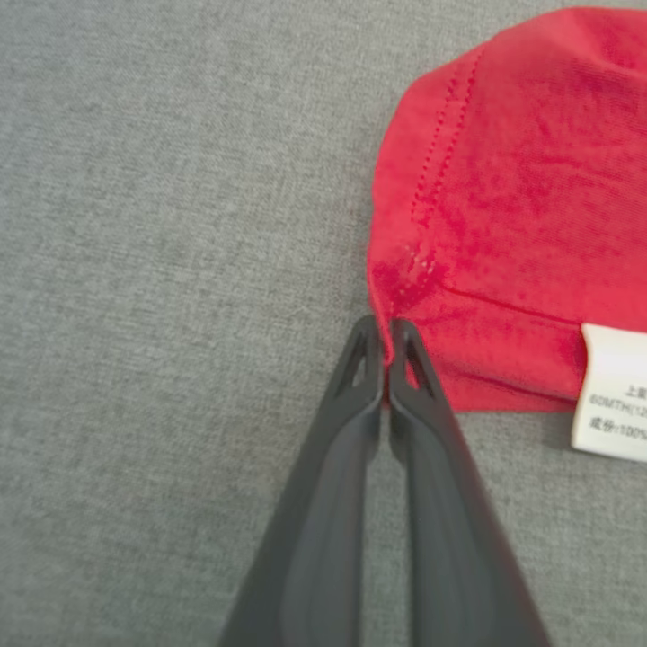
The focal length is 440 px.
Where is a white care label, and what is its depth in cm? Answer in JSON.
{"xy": [637, 378], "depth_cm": 10.0}
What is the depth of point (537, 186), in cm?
10.7
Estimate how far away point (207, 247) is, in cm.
11.1
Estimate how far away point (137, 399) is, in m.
0.10
